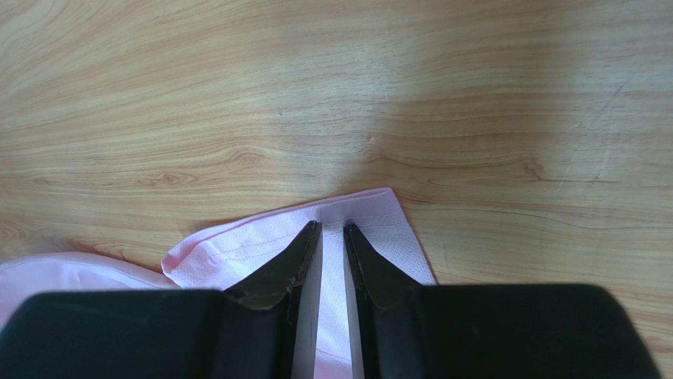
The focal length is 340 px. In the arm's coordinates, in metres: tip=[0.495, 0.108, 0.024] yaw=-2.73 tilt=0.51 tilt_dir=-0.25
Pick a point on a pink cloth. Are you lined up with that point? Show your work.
Pink cloth: pixel (216, 257)
Where the gripper would land: (333, 223)
Error right in the image ≈ -0.077 m
Error up in the image ≈ -0.049 m
Image right, in the arm's axes = (cos(yaw), sin(yaw)) = (cos(-2.73), sin(-2.73)) = (-0.916, -0.400)
Image up, in the arm's axes = (-sin(yaw), cos(yaw)) = (0.400, -0.916)
Move = error right * image right + error up * image up = -0.077 * (-0.916, -0.400) + (-0.049) * (0.400, -0.916) = (0.051, 0.076) m
New position = tip + move = (0.495, 0.108) + (0.051, 0.076) = (0.546, 0.184) m
Length of the move = sqrt(0.051^2 + 0.076^2) = 0.092 m
Lined up (within 0.02 m)? 0.092 >= 0.02, so no
